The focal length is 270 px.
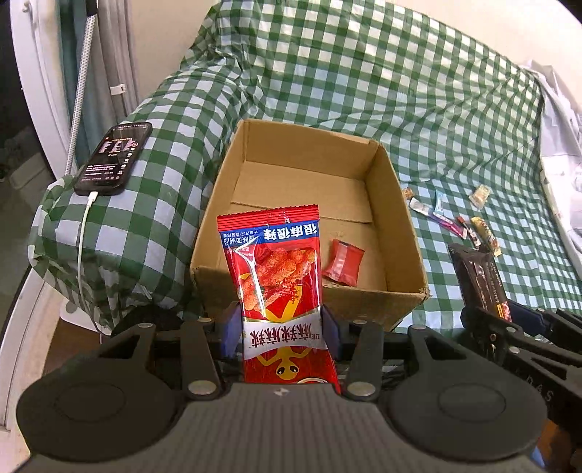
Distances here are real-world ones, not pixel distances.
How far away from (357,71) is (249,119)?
39.9cm

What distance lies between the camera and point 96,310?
0.329m

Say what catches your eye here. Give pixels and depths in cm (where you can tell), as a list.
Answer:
- white sheet [560,145]
- red snack bag [276,269]: 15.3 cm
- open cardboard box [396,204]: 41.2 cm
- phone [114,156]: 30.4 cm
- small red packet [343,261]: 40.7 cm

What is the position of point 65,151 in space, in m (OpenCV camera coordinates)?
(-0.870, -0.365, 0.777)

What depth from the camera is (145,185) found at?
1.025 ft

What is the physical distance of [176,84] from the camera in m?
0.488

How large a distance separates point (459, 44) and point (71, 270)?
1.069m

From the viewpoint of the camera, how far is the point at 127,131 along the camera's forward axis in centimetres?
34.6

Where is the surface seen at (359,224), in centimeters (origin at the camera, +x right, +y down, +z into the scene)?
(14.2, -3.4, 48.6)

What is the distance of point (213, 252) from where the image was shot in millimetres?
369

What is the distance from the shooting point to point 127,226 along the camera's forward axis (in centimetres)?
27.3

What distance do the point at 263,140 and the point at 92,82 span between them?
0.617 m

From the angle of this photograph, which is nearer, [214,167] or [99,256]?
[99,256]

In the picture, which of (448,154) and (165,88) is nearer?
(165,88)

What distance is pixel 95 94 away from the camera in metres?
0.601

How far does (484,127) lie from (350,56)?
0.496 metres

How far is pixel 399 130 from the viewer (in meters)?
0.653

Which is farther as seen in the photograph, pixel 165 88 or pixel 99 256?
pixel 165 88
